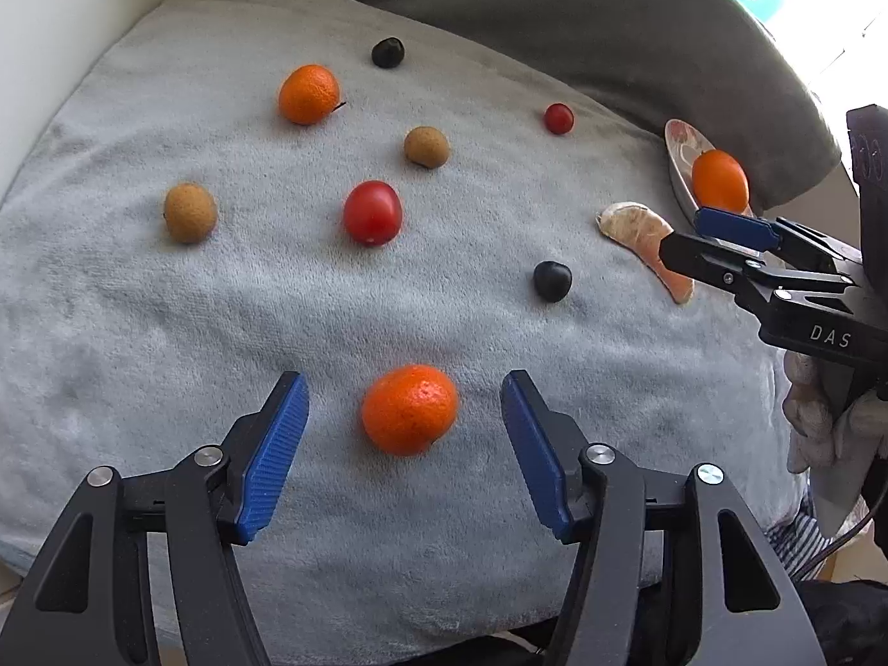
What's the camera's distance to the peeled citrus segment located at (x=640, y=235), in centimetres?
26.2
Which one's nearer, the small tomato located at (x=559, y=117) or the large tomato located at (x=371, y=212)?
large tomato
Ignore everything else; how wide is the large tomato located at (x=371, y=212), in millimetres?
31
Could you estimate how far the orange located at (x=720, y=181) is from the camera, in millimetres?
295
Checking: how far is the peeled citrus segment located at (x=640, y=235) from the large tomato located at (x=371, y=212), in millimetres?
207
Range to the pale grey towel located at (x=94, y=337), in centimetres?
13.9
